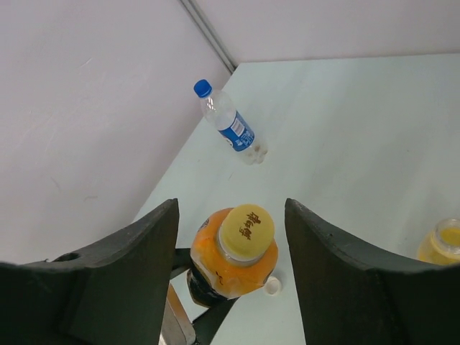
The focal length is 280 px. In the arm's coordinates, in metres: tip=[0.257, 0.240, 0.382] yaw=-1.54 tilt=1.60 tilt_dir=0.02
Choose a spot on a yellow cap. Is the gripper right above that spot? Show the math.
Yellow cap: at (246, 233)
Where the gripper would land: (255, 228)
Offset right in the image ≈ -0.005 m
Offset up in the image ≈ -0.003 m
Image right, in the arm's axes = (cos(yaw), sin(yaw)) = (cos(-1.54), sin(-1.54)) = (0.031, -1.000)
Image up, in the arm's axes = (-sin(yaw), cos(yaw)) = (1.000, 0.031)
Move = offset right × image right + offset up × image up = -0.005 × (0.031, -1.000) + (-0.003) × (1.000, 0.031) = (-0.003, 0.005) m
New position = tip + move = (0.257, 0.240) + (-0.003, 0.005) = (0.254, 0.245) m
Distance to move = √((-0.003)² + 0.005²) = 0.006 m
Lined up (within 0.02 m)? 0.006 < 0.02, so yes
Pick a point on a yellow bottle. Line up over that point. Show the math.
Yellow bottle: at (440, 248)
Where the gripper would land: (255, 228)
Offset right in the image ≈ 0.100 m
Offset up in the image ≈ 0.022 m (as if seen from straight overhead; perspective puts the point's pixel below the landing spot)
Image right, in the arm's axes = (cos(yaw), sin(yaw)) = (cos(-1.54), sin(-1.54)) = (0.031, -1.000)
Image up, in the arm's axes = (-sin(yaw), cos(yaw)) = (1.000, 0.031)
Move = offset right × image right + offset up × image up = 0.100 × (0.031, -1.000) + 0.022 × (1.000, 0.031) = (0.025, -0.099) m
New position = tip + move = (0.257, 0.240) + (0.025, -0.099) = (0.282, 0.141) m
Distance to move = √(0.025² + (-0.099)²) = 0.102 m
Lined up before moving (within 0.02 m)? 0.102 ≥ 0.02, so no
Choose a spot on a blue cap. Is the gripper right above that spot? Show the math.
Blue cap: at (203, 89)
Where the gripper would land: (255, 228)
Offset right in the image ≈ -0.132 m
Offset up in the image ≈ 0.365 m
Image right, in the arm's axes = (cos(yaw), sin(yaw)) = (cos(-1.54), sin(-1.54)) = (0.031, -1.000)
Image up, in the arm's axes = (-sin(yaw), cos(yaw)) = (1.000, 0.031)
Move = offset right × image right + offset up × image up = -0.132 × (0.031, -1.000) + 0.365 × (1.000, 0.031) = (0.361, 0.143) m
New position = tip + move = (0.257, 0.240) + (0.361, 0.143) = (0.618, 0.383) m
Distance to move = √(0.361² + 0.143²) = 0.388 m
Lined up (within 0.02 m)? 0.388 ≥ 0.02, so no
